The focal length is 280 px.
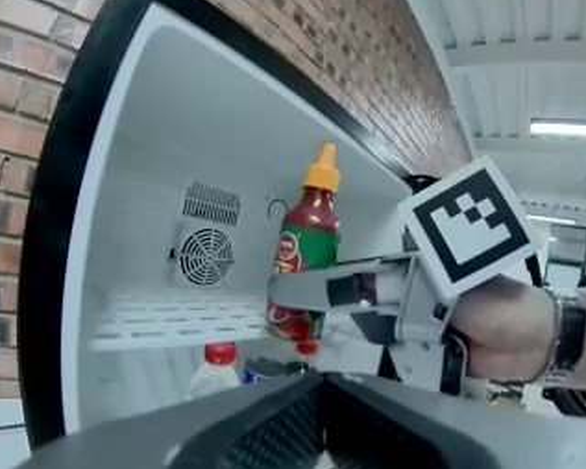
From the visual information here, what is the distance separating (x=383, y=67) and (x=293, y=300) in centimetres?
119.2

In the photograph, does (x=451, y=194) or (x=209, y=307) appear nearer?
(x=451, y=194)

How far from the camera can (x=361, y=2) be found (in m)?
0.870

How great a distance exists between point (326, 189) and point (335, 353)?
29.6cm

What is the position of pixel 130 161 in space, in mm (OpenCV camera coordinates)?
(-193, -86, 304)

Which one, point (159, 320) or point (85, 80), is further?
point (159, 320)

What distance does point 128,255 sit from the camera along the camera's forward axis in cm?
31.4

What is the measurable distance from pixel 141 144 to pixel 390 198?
0.338 m

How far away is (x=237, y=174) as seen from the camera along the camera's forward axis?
40.1 centimetres

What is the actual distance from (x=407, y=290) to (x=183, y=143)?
0.288 meters

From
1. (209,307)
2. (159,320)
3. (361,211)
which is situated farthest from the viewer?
(361,211)

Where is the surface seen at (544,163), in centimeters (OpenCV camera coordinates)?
(341.9, -100.2, 292.2)

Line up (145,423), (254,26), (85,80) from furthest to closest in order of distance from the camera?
(254,26) → (85,80) → (145,423)

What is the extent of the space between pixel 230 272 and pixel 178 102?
0.873ft

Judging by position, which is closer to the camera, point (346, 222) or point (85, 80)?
point (85, 80)

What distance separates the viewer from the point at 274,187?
1.478 feet

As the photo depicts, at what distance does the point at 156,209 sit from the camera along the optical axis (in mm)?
335

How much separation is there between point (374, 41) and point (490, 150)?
115.70 inches

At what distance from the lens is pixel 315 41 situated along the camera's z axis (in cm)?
73.2

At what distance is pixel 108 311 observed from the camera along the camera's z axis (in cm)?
21.1

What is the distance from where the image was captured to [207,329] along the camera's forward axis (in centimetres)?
22.9

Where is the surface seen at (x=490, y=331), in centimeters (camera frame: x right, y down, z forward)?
(11.7, 5.8, 13.8)

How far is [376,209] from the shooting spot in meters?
0.406
